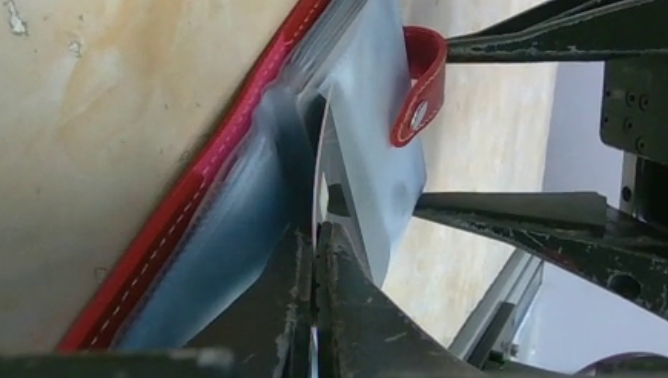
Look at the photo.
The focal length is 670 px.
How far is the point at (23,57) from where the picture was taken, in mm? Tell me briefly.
The point at (23,57) has a depth from the camera of 94 mm.
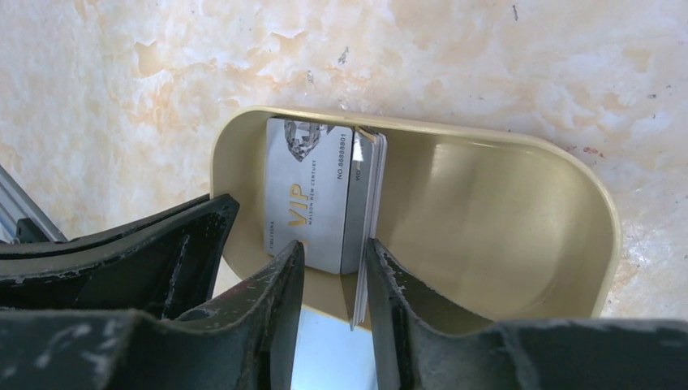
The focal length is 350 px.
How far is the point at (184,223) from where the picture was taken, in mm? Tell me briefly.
The point at (184,223) has a depth from the camera of 171 mm.
